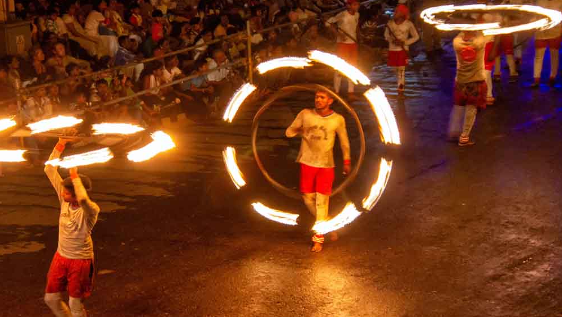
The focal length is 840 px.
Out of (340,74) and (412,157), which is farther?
(340,74)

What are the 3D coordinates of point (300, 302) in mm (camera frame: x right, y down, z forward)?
(202, 1515, 8848)

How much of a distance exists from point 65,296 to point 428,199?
5224 millimetres

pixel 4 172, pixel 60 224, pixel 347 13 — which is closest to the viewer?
pixel 60 224

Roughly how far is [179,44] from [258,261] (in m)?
7.81

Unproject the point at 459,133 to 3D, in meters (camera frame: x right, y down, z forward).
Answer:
(3.06, -0.43, 14.39)

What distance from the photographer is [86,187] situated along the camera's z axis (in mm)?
7884

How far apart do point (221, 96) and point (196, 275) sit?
7551 mm

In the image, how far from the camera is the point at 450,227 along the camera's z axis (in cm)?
1076

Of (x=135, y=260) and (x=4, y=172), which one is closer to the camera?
(x=135, y=260)

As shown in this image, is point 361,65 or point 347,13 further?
point 361,65

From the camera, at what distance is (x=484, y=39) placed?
545 inches

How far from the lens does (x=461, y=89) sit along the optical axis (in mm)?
14016

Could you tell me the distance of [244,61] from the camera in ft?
55.6

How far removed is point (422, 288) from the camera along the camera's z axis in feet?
29.9

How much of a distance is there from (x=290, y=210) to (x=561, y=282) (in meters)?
3.93

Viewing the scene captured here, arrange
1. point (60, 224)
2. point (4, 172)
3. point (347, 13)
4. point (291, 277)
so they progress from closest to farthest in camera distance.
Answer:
point (60, 224), point (291, 277), point (4, 172), point (347, 13)

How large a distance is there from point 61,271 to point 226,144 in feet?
23.1

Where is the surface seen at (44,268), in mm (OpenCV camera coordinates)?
(-2721, 1266, 9701)

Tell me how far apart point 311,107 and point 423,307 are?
839 cm

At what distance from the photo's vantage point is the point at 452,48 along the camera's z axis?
75.1 ft

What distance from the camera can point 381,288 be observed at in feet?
30.0

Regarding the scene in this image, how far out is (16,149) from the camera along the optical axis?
1082 centimetres
